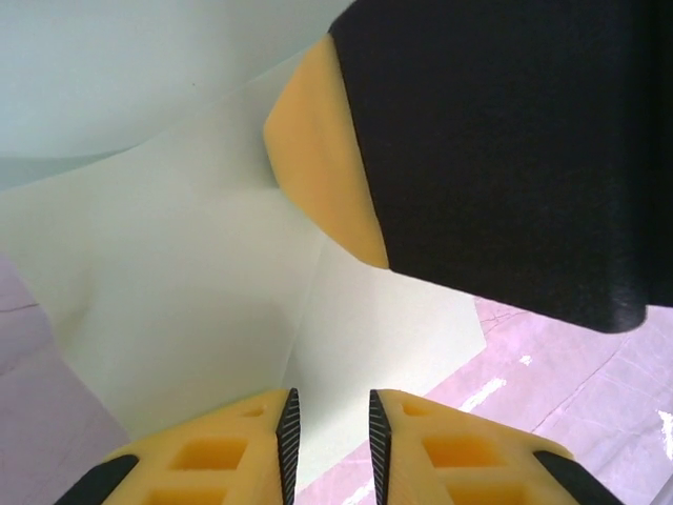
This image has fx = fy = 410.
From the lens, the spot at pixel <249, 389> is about 0.096 meters away.
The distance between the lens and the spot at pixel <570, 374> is 0.157 meters.
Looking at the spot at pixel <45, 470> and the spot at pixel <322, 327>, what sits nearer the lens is the spot at pixel <45, 470>.
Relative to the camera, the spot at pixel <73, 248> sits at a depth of 0.077 meters.
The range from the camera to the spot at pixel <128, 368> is 0.083 meters.
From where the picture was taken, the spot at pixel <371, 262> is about 0.065 meters away.
